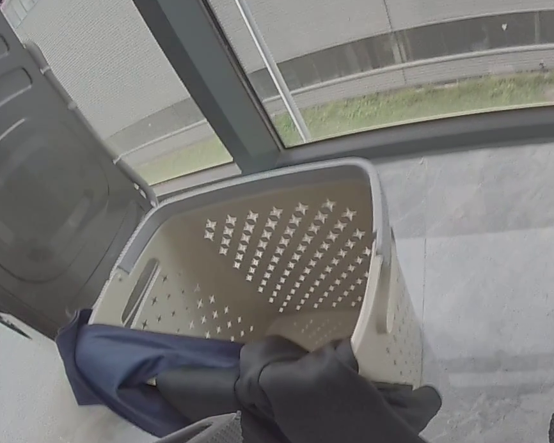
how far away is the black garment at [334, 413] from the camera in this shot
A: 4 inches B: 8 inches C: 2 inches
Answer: B
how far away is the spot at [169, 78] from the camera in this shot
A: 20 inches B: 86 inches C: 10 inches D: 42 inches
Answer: D
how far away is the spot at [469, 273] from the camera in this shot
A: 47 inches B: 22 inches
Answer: B
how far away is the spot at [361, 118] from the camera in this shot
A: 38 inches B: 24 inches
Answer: A
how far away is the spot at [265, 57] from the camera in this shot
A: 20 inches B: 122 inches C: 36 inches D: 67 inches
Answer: C
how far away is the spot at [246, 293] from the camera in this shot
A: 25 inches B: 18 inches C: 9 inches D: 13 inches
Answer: A
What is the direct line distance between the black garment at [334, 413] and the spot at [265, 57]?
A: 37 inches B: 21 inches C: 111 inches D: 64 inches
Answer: A
